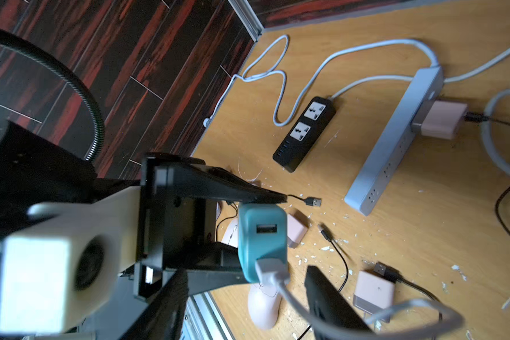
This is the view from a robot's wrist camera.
Sideways distance, fingertips to the black power strip at (302,137), in meters? Tell me briefly.
Answer: Approximately 0.125 m right.
Lateral shift needed to align the end effector with the teal USB charger at (262,218), in meters? Tell me briefly.
Answer: It's 0.012 m right.
Up-down offset from the TCP line to the teal USB charger at (262,218), per the wrist camera, in meters? Tell me briefly.
Answer: About 0.006 m up.
Is the teal USB charger at (262,218) beyond where the jaws end up after a 0.068 m advance along their pointing direction?
Answer: no
What's the approach distance from the fingertips to the black power strip at (302,137), in meters? Tell me briefly.
Answer: 0.327 m along the approach axis.
